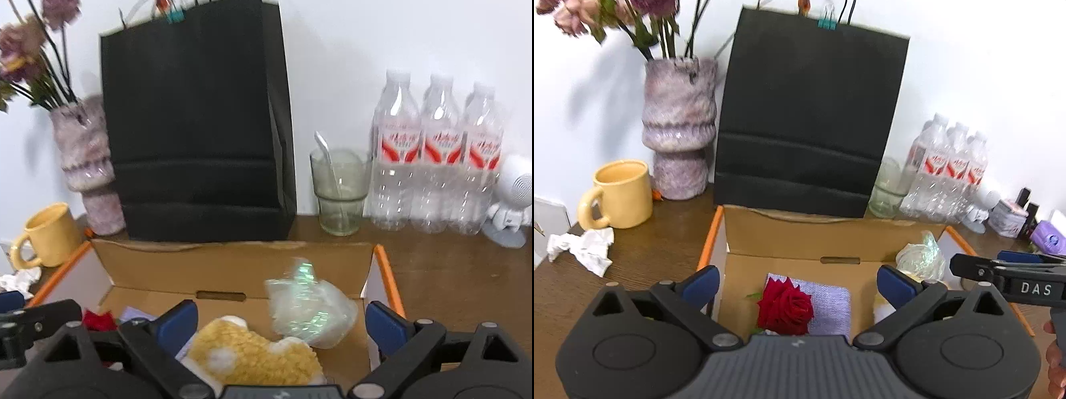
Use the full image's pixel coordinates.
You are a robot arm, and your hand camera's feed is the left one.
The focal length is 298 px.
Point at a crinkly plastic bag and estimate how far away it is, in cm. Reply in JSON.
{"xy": [310, 314], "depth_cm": 22.9}
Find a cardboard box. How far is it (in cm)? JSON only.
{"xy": [238, 262], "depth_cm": 29.2}
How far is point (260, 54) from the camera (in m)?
0.26
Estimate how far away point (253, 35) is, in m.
0.26
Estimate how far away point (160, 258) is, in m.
0.30
